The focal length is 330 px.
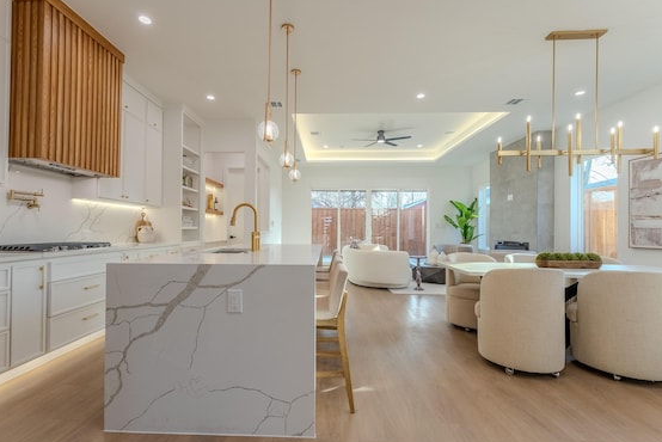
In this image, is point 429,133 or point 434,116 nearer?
point 434,116

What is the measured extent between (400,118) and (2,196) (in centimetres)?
563

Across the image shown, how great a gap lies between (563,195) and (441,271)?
242cm

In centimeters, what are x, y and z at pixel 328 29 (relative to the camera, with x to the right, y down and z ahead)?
(-3, -171, 299)

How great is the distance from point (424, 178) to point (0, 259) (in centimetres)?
870

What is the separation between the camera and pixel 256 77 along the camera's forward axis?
3868 millimetres

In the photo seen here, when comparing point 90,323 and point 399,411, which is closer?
point 399,411

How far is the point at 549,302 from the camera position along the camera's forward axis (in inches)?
94.5

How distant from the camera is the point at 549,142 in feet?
19.6

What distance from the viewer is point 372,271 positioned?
18.6ft

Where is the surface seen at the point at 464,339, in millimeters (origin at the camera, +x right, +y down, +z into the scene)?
(1286, 1159, 3169)

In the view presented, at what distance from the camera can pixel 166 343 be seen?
161 cm

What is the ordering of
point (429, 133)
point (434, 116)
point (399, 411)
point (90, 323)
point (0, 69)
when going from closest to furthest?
1. point (399, 411)
2. point (0, 69)
3. point (90, 323)
4. point (434, 116)
5. point (429, 133)

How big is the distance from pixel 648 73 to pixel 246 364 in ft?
17.3

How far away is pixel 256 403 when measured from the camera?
162 cm

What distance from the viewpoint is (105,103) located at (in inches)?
126

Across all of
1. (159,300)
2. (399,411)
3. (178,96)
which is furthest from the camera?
(178,96)

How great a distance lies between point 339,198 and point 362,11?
665 cm

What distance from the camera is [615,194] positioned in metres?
4.86

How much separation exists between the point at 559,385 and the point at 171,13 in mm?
4144

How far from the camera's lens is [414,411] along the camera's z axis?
6.22ft

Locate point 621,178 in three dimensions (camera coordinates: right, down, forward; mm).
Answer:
(4036, -580, 4710)

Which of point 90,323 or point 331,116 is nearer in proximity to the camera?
point 90,323
